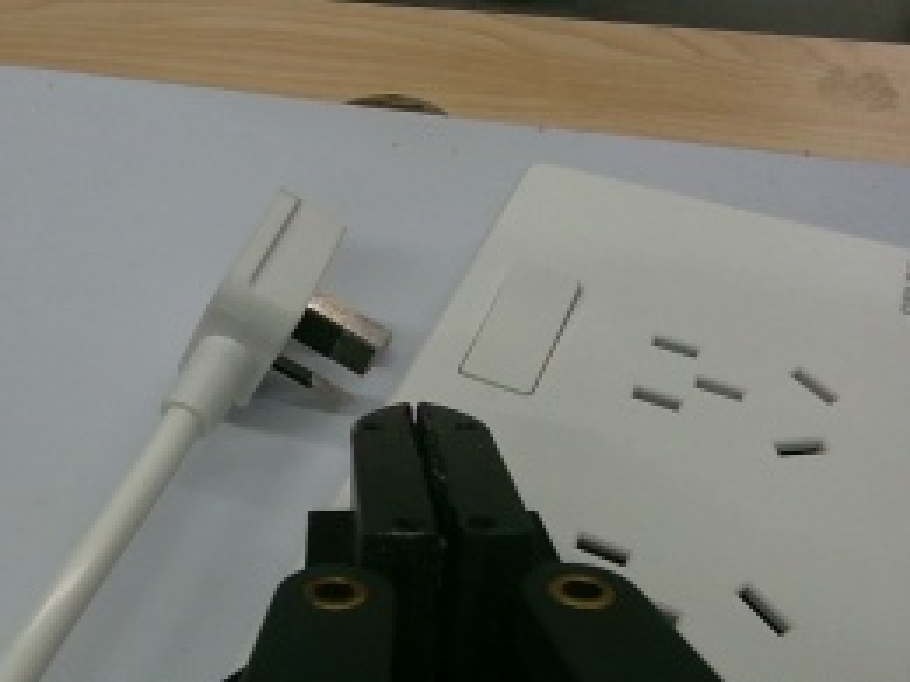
Can the hand, opened 0.94 inches, get around the rocker switch @ <519, 327>?
Yes.

distance camera the white power strip @ <729, 435>
About 5.0 inches.

If I drew a straight line from the rocker switch @ <519, 327> to the white power strip @ <729, 435>, how long would it be?
About 1.6 inches.

Quick one: depth of the rocker switch @ <519, 327>?
About 5.6 inches.

